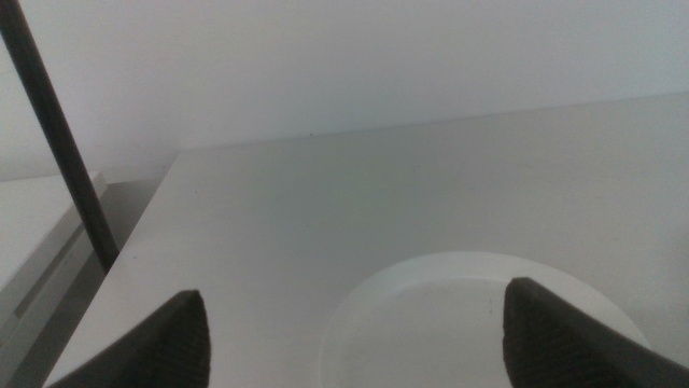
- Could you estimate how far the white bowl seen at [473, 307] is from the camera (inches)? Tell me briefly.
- Looking through the camera, the white bowl seen at [473, 307] is about 13.2 in away.
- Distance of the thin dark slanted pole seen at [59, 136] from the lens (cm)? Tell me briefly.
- The thin dark slanted pole seen at [59, 136] lies at roughly 40.0 cm from the camera.
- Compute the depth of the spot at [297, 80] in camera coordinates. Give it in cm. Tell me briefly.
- The spot at [297, 80] is at a depth of 62.1 cm.
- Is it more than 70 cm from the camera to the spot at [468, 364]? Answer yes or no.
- No.
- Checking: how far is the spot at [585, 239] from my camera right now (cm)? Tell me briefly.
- Looking through the camera, the spot at [585, 239] is about 39.5 cm away.
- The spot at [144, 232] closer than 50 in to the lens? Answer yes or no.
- Yes.
